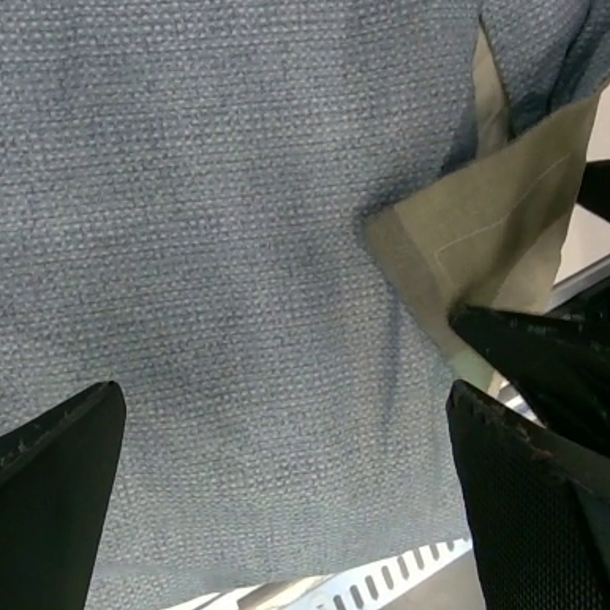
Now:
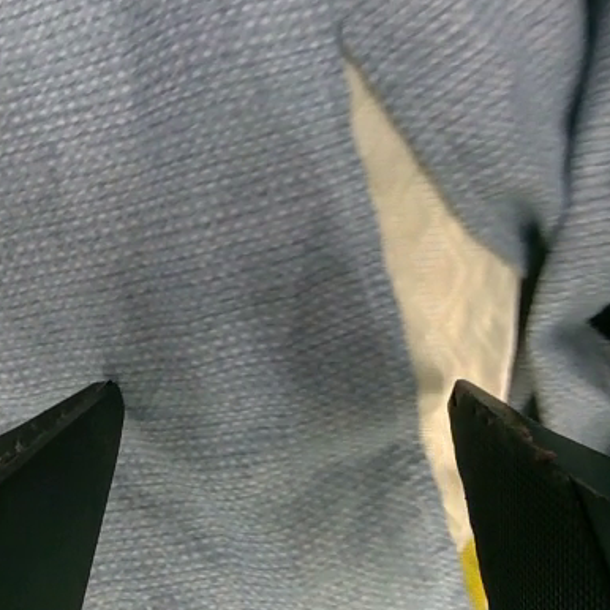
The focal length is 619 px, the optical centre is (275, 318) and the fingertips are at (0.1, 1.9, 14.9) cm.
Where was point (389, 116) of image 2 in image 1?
[496, 66]
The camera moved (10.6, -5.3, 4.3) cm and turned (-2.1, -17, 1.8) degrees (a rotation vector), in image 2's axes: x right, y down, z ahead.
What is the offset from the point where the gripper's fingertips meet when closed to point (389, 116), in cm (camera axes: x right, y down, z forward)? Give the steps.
Same point in image 1: (496, 66)
Lens distortion: small
Without the rotation = (496, 66) rotated by (2.1, 17, -1.8) degrees = (731, -19)
Shift in x = 731 - 389 = 342 px
Pixels from centre = 731 - 275 = 456 px
Depth = (focal length × move right - pixels from centre × move ahead) / shift = (619 × 10.6 - 456 × 4.3) / 342 = (6561.4 - 1960.8) / 342 = 4600.6 / 342 = 13.5 cm
Right of the camera = (x - centre x) × depth / focal length = (389 - 275) × 13.5 / 619 = 2.5 cm
Down from the camera = (y - centre y) × depth / focal length = (116 - 318) × 13.5 / 619 = -4.4 cm
Offset = (right, down, depth) - fingertips = (2.5, -4.4, 13.5) - (0.1, 1.9, 14.9) = (2.4, -6.3, -1.4) cm
If I closed now, would that point be between the fingertips? no
